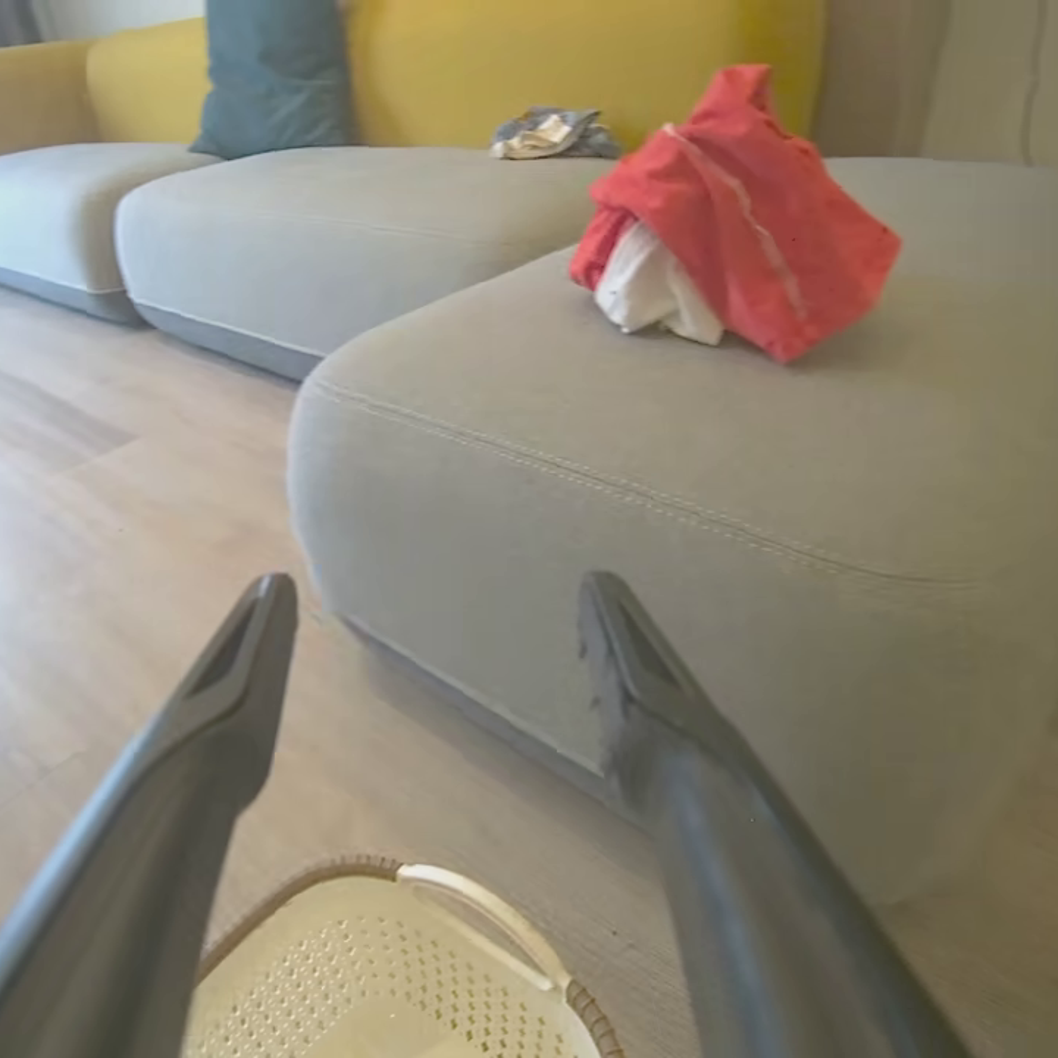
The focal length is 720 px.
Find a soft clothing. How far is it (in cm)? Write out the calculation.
Location: (779, 244)
Edges: (645, 145), (820, 339)
Size in pixels = sqrt((820 - 645)^2 + (339 - 145)^2) = 261 px
Physical size ≈ 17.3 cm
Distance = focal length * physical size / size in pixels = 720 * 17.3 / 261 = 47.7 cm
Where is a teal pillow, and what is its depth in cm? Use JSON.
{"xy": [276, 108], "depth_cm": 164.4}
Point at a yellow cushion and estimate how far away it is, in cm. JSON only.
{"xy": [459, 60], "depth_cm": 145.1}
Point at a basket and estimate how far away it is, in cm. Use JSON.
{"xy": [362, 972], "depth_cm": 47.3}
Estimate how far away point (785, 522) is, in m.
0.38
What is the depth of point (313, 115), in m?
1.63
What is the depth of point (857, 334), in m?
0.49
